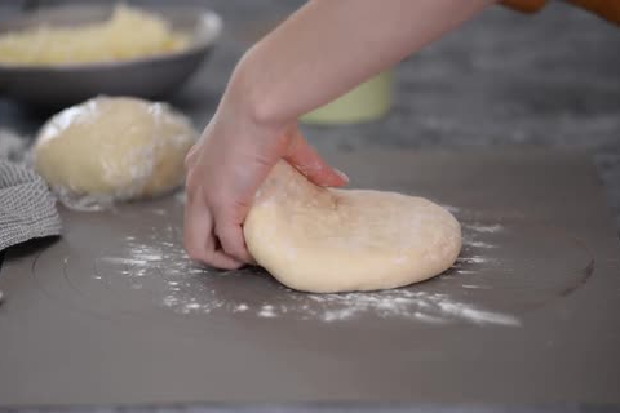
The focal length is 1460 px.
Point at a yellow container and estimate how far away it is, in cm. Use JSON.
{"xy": [357, 103], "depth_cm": 144.4}
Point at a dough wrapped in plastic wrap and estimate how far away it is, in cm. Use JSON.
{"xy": [113, 151], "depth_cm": 125.5}
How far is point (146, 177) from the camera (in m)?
1.257
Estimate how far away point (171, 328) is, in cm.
104.6
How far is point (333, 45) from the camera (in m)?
1.024
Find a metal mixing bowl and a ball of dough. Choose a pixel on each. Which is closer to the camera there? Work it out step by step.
Metal mixing bowl: pixel (92, 74), depth ≈ 139.6 cm
Ball of dough: pixel (346, 236), depth ≈ 110.6 cm
Compare the depths: 110.6 < 139.6
Answer: ball of dough
